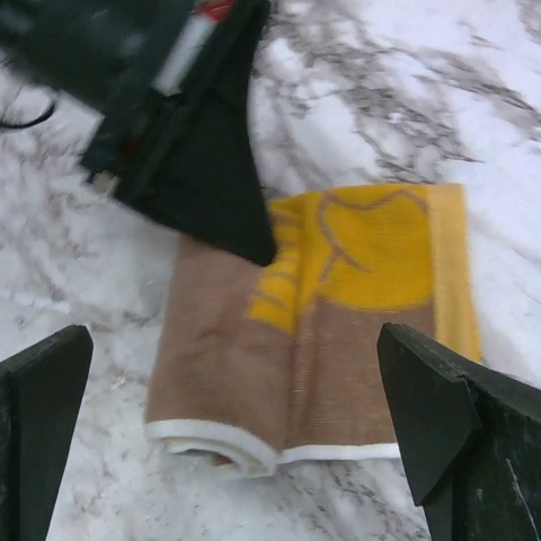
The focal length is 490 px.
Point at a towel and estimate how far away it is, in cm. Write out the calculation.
Location: (268, 399)
Opposite edges: (159, 346), (473, 314)
Size in the image = √((473 - 159)² + (346 - 314)²) = 316 px
Actual size ≈ 14.0 cm
Depth = focal length · actual size / size in the image = 490 · 14.0 / 316 = 21.7 cm
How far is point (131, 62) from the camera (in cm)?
17.1
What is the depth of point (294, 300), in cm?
23.4
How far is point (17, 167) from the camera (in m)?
0.304
